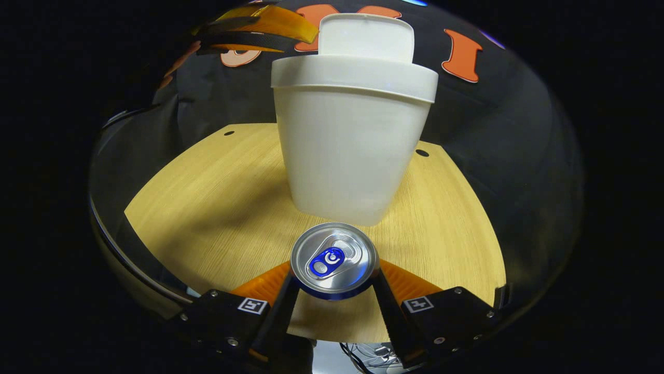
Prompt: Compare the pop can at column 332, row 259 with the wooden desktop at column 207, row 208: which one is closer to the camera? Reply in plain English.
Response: Of the pop can at column 332, row 259 and the wooden desktop at column 207, row 208, the lower depth value goes to the pop can.

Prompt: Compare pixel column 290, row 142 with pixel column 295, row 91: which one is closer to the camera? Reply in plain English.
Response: Of pixel column 290, row 142 and pixel column 295, row 91, the lower depth value goes to pixel column 295, row 91.

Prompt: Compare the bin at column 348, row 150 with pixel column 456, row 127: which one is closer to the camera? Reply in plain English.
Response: Of the bin at column 348, row 150 and pixel column 456, row 127, the lower depth value goes to the bin at column 348, row 150.

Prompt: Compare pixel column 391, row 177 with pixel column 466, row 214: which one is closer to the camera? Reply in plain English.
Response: Of pixel column 391, row 177 and pixel column 466, row 214, the lower depth value goes to pixel column 391, row 177.

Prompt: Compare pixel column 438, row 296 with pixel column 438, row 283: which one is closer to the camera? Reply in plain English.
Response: Of pixel column 438, row 296 and pixel column 438, row 283, the lower depth value goes to pixel column 438, row 296.

